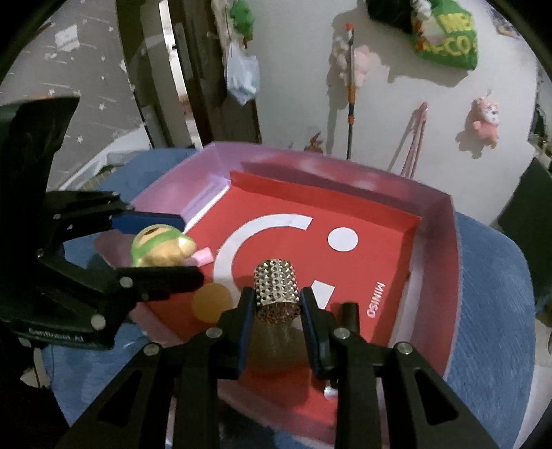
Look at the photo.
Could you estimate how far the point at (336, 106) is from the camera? 101.3 cm
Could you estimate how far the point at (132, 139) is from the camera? 62.2 cm
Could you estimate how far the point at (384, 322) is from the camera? 15.4 cm
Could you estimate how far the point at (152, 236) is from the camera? 11.6 cm
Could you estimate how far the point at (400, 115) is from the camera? 84.3 cm
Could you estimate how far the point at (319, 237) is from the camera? 22.5 cm
